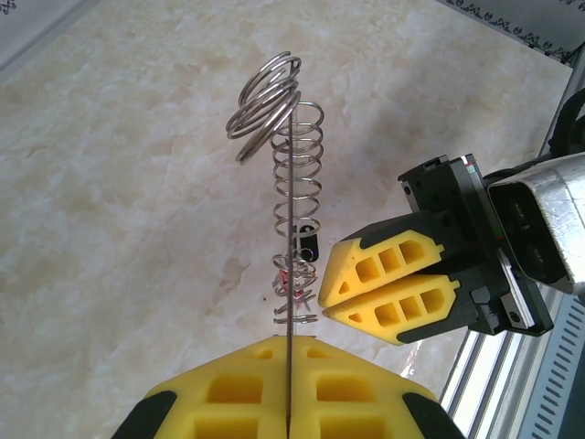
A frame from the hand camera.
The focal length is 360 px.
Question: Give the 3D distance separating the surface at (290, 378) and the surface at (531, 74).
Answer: ~704 mm

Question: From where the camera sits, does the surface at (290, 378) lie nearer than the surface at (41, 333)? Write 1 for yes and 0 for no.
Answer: 1

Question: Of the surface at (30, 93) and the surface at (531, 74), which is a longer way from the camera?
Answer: My answer is the surface at (531, 74).

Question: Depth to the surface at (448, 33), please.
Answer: Roughly 599 mm.

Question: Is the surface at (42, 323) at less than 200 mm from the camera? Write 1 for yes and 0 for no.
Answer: 0

